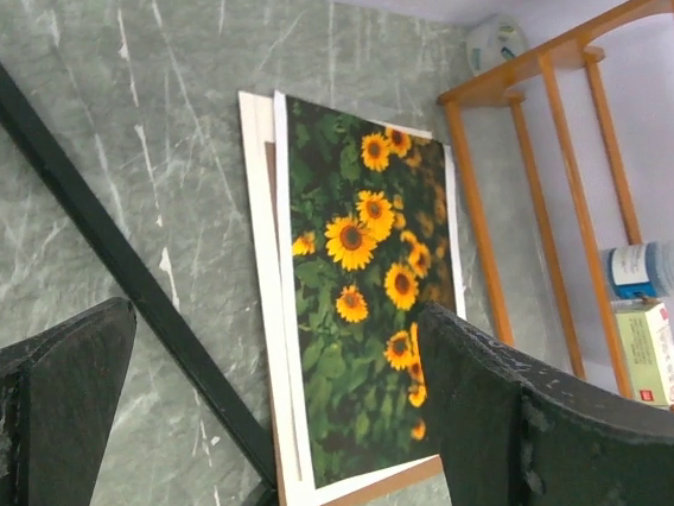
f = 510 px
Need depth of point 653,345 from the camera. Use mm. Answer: 604 mm.
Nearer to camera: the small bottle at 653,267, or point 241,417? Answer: Point 241,417.
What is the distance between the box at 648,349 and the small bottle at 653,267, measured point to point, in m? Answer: 0.093 m.
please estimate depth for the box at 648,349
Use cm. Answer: 60.8 cm.
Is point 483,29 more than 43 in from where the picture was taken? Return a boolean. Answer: False
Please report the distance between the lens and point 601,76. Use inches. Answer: 28.0 in.
